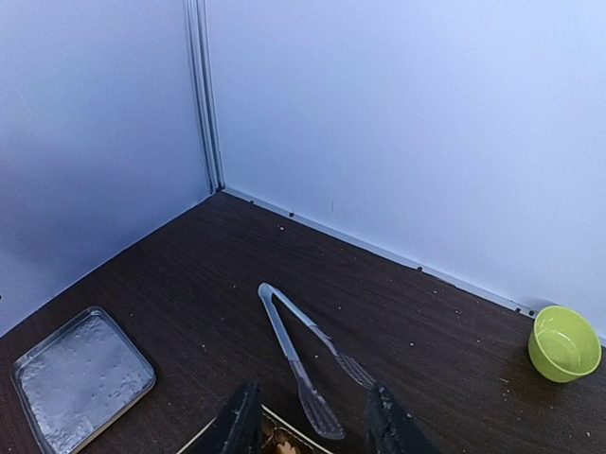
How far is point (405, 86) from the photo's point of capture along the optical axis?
394 mm

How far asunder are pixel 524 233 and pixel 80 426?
0.63m

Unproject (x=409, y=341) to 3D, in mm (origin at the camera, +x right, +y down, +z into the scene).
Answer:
(132, 152, 384)

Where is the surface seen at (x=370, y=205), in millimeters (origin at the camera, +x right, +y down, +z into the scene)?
(104, -31, 524)

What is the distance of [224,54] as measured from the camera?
54.4 centimetres

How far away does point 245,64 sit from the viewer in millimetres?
531

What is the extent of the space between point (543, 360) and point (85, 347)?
598 millimetres

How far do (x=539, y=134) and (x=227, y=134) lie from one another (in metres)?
0.57

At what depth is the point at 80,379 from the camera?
0.31 meters

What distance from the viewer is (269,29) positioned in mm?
467

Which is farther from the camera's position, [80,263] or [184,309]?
[80,263]

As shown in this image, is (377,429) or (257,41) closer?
(377,429)

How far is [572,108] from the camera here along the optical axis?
27.3cm

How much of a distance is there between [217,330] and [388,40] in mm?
451

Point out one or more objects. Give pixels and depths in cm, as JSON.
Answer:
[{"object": "green bowl", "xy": [563, 342], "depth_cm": 33.1}]

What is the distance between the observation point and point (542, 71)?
27.8cm

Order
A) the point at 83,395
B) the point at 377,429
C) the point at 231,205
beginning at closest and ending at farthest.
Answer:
the point at 377,429 → the point at 83,395 → the point at 231,205

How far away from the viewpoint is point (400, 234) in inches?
20.24
